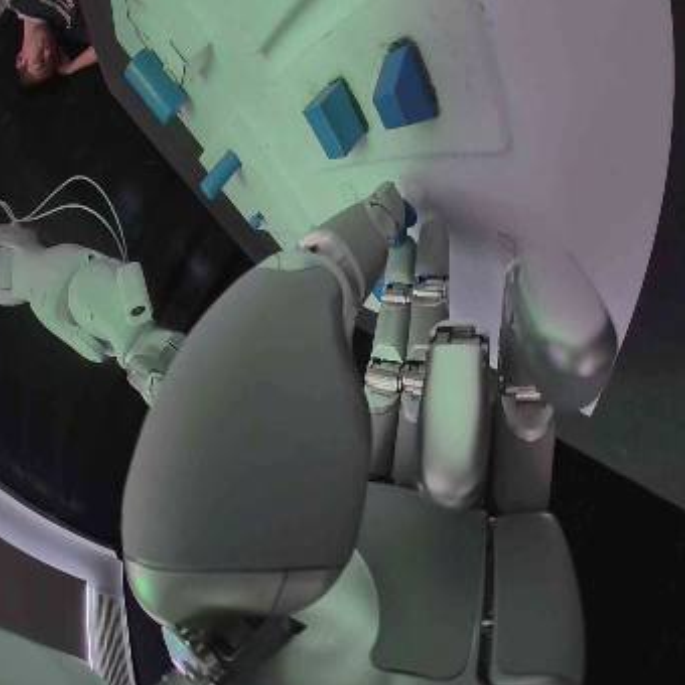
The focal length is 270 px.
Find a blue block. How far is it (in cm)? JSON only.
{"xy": [335, 117], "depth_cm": 9.8}
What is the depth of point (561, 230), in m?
0.084
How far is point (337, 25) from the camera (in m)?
0.081
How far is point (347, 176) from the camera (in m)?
0.155
